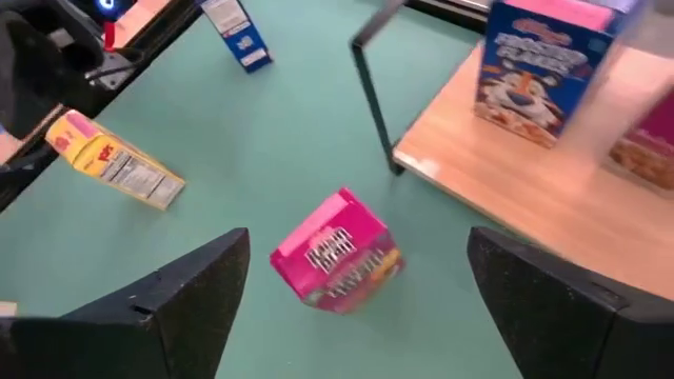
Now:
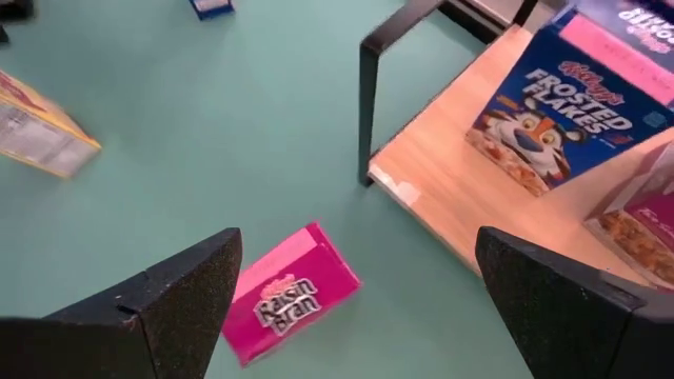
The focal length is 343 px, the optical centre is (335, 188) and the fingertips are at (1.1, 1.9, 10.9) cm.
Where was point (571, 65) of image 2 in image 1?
[520, 22]
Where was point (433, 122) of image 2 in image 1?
[443, 106]
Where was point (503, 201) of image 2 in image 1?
[521, 160]
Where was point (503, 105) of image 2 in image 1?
[490, 73]
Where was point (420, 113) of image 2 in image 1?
[431, 102]
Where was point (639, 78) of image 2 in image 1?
[568, 15]
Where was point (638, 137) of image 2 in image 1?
[593, 64]
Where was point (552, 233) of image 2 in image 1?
[571, 178]
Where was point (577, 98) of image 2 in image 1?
[538, 47]
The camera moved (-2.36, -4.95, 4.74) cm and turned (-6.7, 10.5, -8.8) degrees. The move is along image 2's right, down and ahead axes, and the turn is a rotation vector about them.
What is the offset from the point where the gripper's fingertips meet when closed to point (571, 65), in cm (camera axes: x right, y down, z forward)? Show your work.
In image 1: (520, 22)
Lens distortion: small
Without the rotation = (520, 22) rotated by (6.7, -10.5, 8.8) degrees = (478, 12)
Disparity in x = 478 - 571 = -93 px
Pixels from centre = 478 - 335 = 143 px
Depth = (focal length * move right - pixels from centre * move ahead) / disparity = (343 * (-2.36) - 143 * 4.74) / (-93) = (-809.48 - 677.82) / (-93) = -1487.3 / (-93) = 16.0 cm
Right of the camera ≈ 11.2 cm
Down from the camera ≈ -5.8 cm
Offset = (right, down, depth) - fingertips = (11.2, -5.8, 16.0) - (1.1, 1.9, 10.9) = (10.1, -7.7, 5.1) cm
Is that point where the fingertips would close? no
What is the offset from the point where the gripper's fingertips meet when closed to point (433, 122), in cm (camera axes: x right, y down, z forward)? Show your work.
In image 1: (443, 106)
Lens distortion: small
Without the rotation = (443, 106) rotated by (6.7, -10.5, 8.8) degrees = (393, 80)
Disparity in y = 80 - 122 = -42 px
Pixels from centre = 80 - 188 = -108 px
Depth = (focal length * move down - pixels from centre * move ahead) / disparity = (343 * (-4.95) - (-108) * 4.74) / (-42) = (-1697.85 - (-511.92)) / (-42) = -1185.93 / (-42) = 28.2 cm
Right of the camera = (x - centre x) * depth / focal length = (433 - 335) * 28.2 / 343 = 8.1 cm
Down from the camera = (y - centre y) * depth / focal length = (122 - 188) * 28.2 / 343 = -5.4 cm
Offset = (right, down, depth) - fingertips = (8.1, -5.4, 28.2) - (1.1, 1.9, 10.9) = (7.0, -7.3, 17.3) cm
Is that point where the fingertips would close? no
